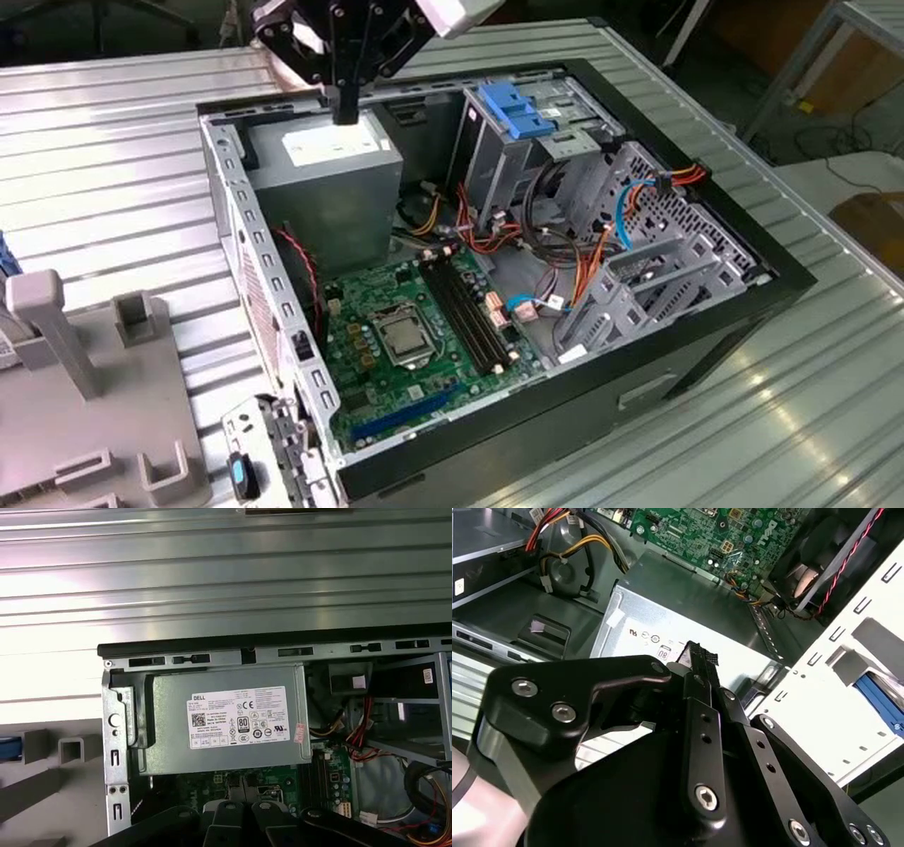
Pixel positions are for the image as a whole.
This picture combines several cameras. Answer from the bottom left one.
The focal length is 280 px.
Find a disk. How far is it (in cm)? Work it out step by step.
Position in the image: (8, 749)
Opposite edges: (11, 737), (11, 760)
Apparent size = 760 − 737 = 23 px
Actual size ≈ 2.7 cm
Distance = focal length × actual size ÷ apparent size = 280 × 2.7 ÷ 23 = 32.9 cm
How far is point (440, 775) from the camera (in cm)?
36.6
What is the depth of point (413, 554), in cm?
39.1
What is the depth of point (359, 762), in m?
0.342
